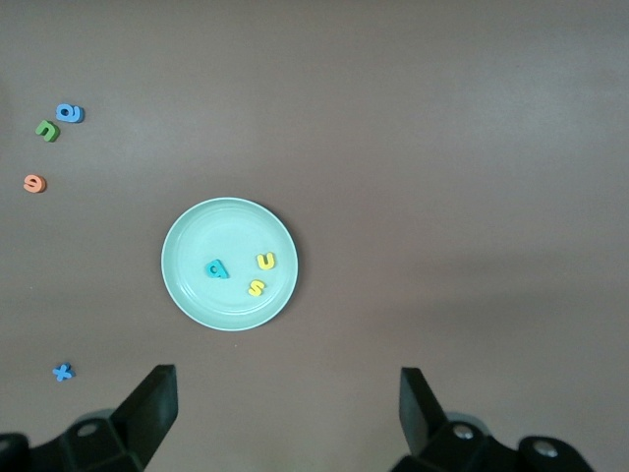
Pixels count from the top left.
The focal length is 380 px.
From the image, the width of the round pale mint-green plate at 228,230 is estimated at 19.7 cm.
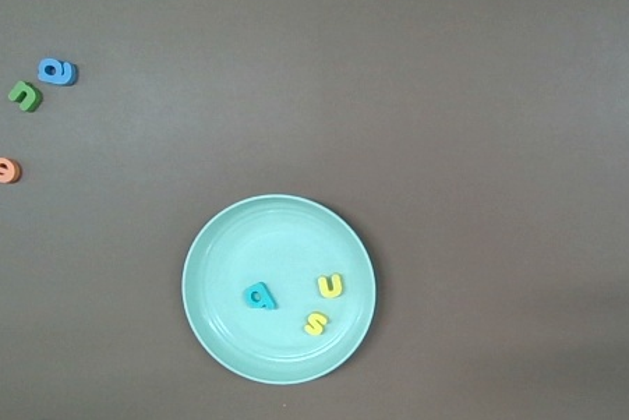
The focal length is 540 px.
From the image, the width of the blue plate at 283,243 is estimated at 19.8 cm.
